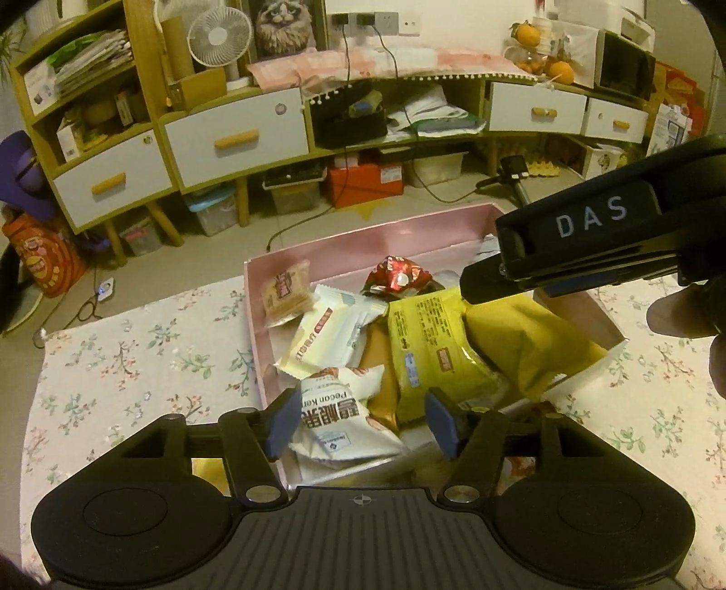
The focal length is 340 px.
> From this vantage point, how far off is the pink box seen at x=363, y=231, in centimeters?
About 30.5 cm.
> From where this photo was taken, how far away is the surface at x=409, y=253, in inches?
About 13.2 in.
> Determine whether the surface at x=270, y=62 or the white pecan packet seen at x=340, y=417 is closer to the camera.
The white pecan packet seen at x=340, y=417.
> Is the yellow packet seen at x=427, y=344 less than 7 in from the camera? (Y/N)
N.
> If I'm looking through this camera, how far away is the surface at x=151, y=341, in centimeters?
About 28.9 cm.
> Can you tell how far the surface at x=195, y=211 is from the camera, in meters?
About 0.898 m.
